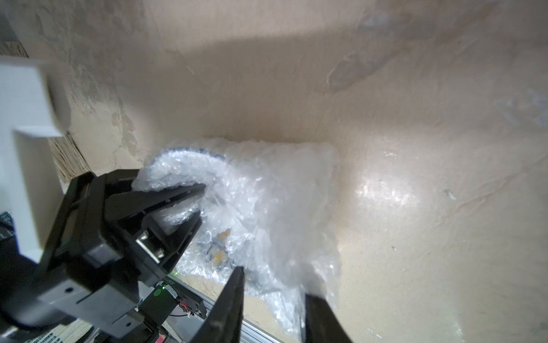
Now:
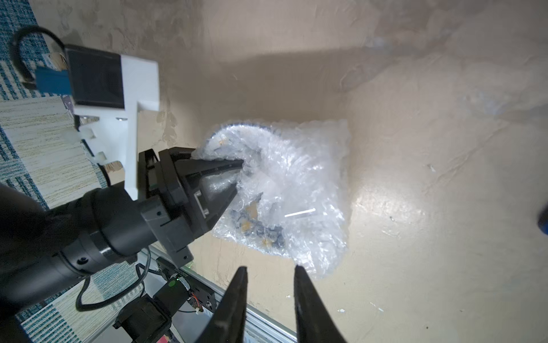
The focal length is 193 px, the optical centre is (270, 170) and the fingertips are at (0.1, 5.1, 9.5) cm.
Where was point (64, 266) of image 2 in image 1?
out of view
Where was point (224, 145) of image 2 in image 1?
[173, 172]
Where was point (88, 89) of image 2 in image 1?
out of view
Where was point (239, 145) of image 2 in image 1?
[192, 172]
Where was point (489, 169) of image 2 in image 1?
[532, 201]
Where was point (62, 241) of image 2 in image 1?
out of view
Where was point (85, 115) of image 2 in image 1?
out of view
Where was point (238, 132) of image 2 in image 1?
[185, 158]
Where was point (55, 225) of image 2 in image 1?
out of view
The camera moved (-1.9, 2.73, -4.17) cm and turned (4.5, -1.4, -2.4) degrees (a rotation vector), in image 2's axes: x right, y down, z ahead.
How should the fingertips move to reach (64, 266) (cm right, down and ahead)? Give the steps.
Same point in image 1: out of view, so can't triangulate
Depth by eye: about 13.6 cm
Right of the camera: about -14.7 cm
Down from the camera: about 6.4 cm
Offset = (right, down, depth) - fingertips = (-14.7, 6.4, 13.6) - (0.1, 5.1, 9.5) = (-14.8, 1.3, 4.1) cm
Between the fingers? no
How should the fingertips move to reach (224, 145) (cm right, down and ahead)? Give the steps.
Same point in image 1: (173, 172)
Lens distortion: small
Without the rotation = (173, 172) rotated by (-4.5, 1.4, 2.4) degrees = (178, 183)
Shift in x = 178 - 224 = -46 px
Pixels from centre = 178 - 270 = -92 px
Depth = (focal length * move right - pixels from centre * move ahead) / shift = (193 * (-1.9) - (-92) * (-4.17)) / (-46) = (-366.7 - 383.64) / (-46) = -750.34 / (-46) = 16.3 cm
Right of the camera: about -3.9 cm
Down from the camera: about -1.9 cm
Offset = (right, down, depth) - fingertips = (-3.9, -1.9, 16.3) - (0.1, 5.1, 9.5) = (-4.0, -7.0, 6.8) cm
Between the fingers? no
